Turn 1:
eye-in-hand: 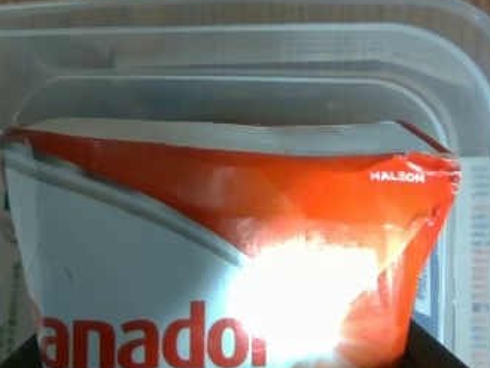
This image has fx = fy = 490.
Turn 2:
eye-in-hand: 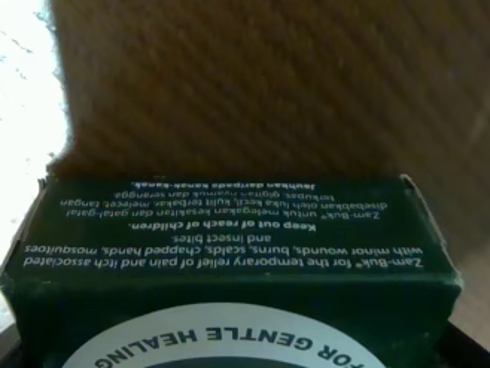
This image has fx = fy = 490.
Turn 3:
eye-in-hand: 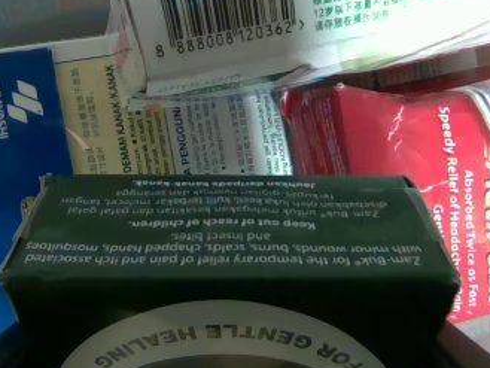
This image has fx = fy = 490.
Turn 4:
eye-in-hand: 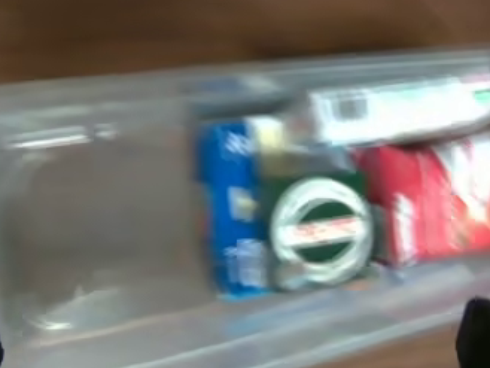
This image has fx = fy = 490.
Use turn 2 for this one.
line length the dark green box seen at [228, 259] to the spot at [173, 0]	1.5 inches
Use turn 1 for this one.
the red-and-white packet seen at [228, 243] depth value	2.6 inches
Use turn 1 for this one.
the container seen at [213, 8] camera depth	7.7 inches
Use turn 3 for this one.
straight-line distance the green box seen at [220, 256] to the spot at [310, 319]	0.6 inches
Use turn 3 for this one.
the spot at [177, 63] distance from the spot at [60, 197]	1.2 inches
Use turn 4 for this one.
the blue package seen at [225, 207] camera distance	10.9 inches
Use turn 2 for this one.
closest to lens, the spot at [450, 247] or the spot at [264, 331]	the spot at [264, 331]
